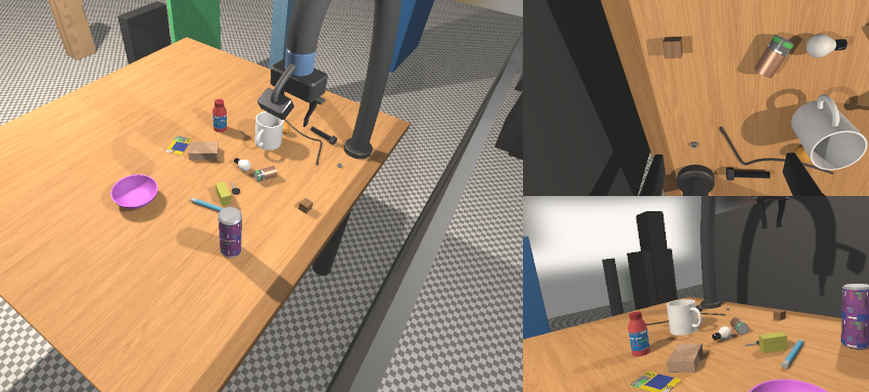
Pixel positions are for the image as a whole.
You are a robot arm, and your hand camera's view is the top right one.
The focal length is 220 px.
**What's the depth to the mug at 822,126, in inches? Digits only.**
13.9

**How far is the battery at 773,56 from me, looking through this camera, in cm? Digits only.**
33.3

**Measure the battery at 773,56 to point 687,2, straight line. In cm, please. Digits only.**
15.4

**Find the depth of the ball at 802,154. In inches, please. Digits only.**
17.3

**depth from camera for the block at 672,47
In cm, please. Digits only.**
33.4

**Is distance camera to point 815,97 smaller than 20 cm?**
no

